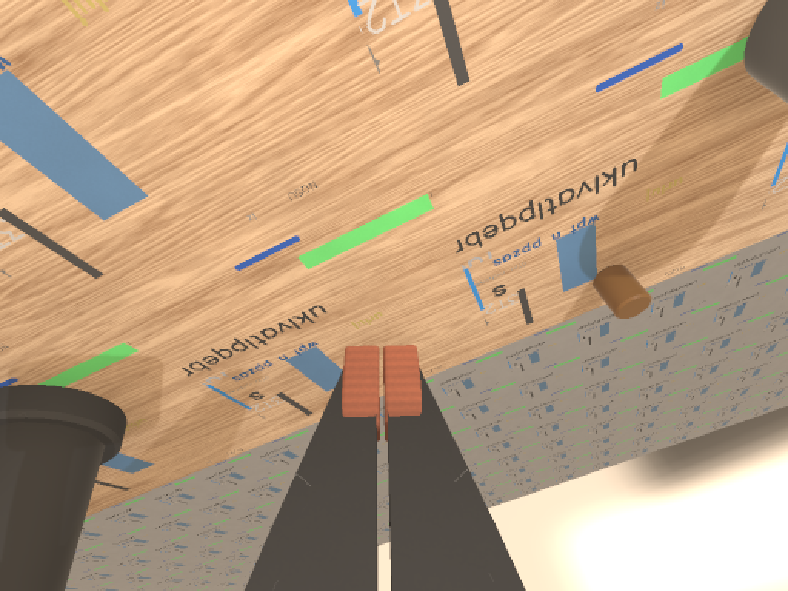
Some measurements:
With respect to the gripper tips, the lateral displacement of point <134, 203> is 10.6 cm to the left.
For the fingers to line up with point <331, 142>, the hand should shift 2.0 cm to the left.
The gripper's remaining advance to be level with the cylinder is 12.6 cm.
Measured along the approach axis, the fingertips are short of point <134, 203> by 9.0 cm.
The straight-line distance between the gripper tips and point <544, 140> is 14.6 cm.
